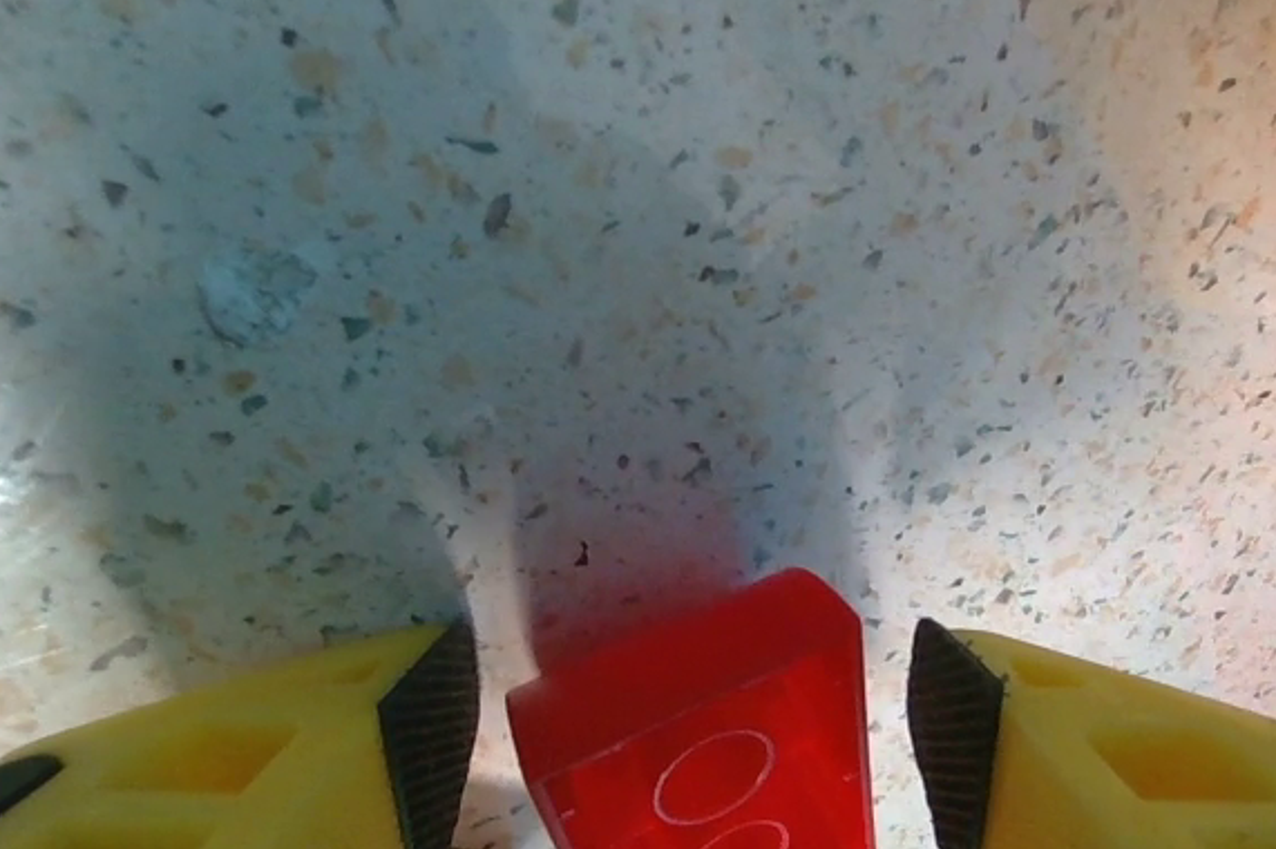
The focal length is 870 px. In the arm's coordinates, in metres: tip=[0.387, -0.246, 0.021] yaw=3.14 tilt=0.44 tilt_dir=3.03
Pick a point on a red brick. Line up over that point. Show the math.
Red brick: at (705, 767)
Where the gripper would land: (693, 671)
Offset right in the picture ≈ -0.003 m
Offset up in the picture ≈ -0.005 m
Picture right, in the arm's axes = (cos(yaw), sin(yaw)) = (cos(3.14), sin(3.14)) = (-1.000, 0.002)
Picture up, in the arm's axes = (-sin(yaw), cos(yaw)) = (-0.002, -1.000)
Move = offset right · picture right + offset up · picture up = -0.003 · (-1.000, 0.002) + (-0.005) · (-0.002, -1.000) = (0.003, 0.005) m
New position = tip + move = (0.387, -0.246) + (0.003, 0.005) = (0.390, -0.241) m
Distance to move = √(0.003² + 0.005²) = 0.006 m
Already lined up (within 0.02 m)? 0.006 < 0.02, so yes
